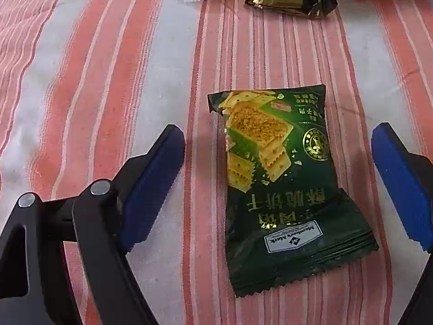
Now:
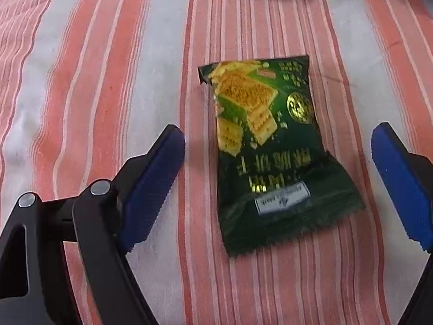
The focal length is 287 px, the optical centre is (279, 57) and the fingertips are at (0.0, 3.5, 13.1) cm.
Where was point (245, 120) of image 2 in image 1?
[258, 156]
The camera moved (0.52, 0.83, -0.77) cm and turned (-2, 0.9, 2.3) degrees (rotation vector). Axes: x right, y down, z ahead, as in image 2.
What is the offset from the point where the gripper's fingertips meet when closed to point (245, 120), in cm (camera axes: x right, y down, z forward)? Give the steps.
In image 1: (258, 156)
Lens distortion: too large to triangulate
Depth ≈ 11.0 cm
Right of the camera = (x − centre x) × depth / focal length = (245 − 279) × 11.0 / 287 = -1.3 cm
Down from the camera = (y − centre y) × depth / focal length = (120 − 57) × 11.0 / 287 = 2.4 cm
Offset = (right, down, depth) − fingertips = (-1.3, 2.4, 11.0) − (0.0, 3.5, 13.1) = (-1.3, -1.1, -2.1) cm
Would the fingertips close on that exact spot? maybe
